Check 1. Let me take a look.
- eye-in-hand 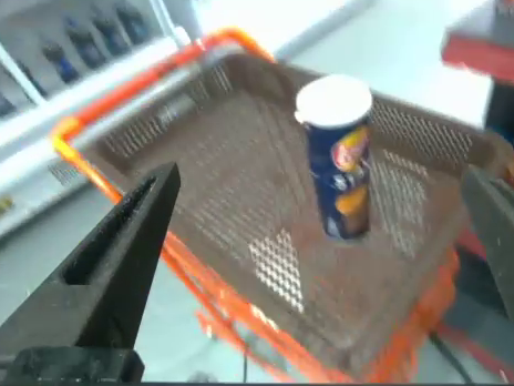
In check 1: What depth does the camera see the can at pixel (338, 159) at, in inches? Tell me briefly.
Maybe 14.1 inches.
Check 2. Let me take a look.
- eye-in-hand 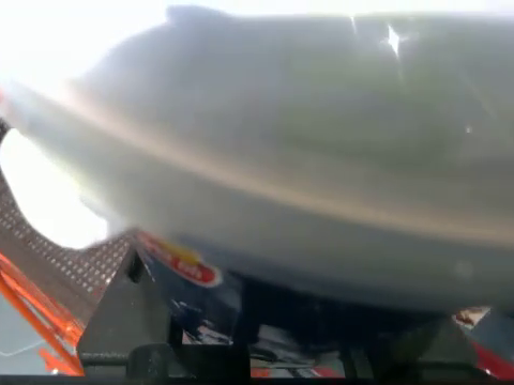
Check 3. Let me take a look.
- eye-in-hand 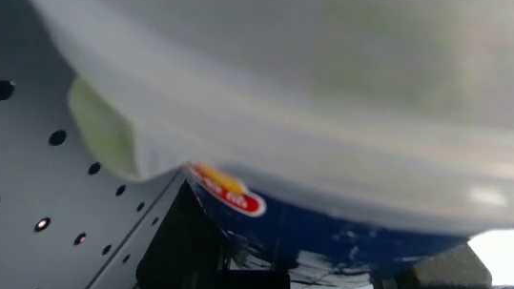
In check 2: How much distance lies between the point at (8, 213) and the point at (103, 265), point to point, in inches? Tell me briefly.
Close to 7.6 inches.
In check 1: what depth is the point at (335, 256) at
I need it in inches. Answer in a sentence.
The depth is 18.7 inches.
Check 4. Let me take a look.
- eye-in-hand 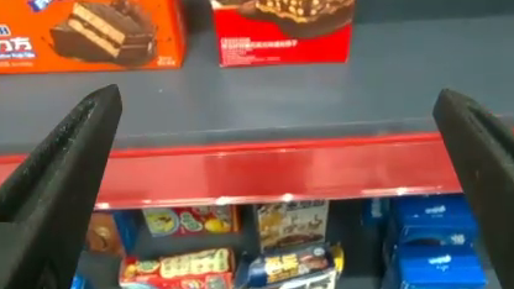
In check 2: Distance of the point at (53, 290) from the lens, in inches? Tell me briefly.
Looks like 16.1 inches.
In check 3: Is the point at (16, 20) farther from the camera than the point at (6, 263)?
Nope.
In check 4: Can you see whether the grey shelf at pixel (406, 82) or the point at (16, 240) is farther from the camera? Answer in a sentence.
It would be the grey shelf at pixel (406, 82).
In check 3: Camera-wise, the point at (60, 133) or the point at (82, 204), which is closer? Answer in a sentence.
The point at (60, 133) is nearer the lens.
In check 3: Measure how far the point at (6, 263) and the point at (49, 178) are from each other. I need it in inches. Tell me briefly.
Straight line: 1.2 inches.
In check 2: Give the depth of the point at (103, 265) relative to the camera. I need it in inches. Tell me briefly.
18.3 inches from the camera.
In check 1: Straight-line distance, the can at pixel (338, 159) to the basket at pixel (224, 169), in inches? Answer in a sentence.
The distance is about 12.0 inches.
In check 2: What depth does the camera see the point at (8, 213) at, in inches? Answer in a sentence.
I'd estimate 20.1 inches.
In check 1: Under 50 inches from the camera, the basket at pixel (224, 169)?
Yep.
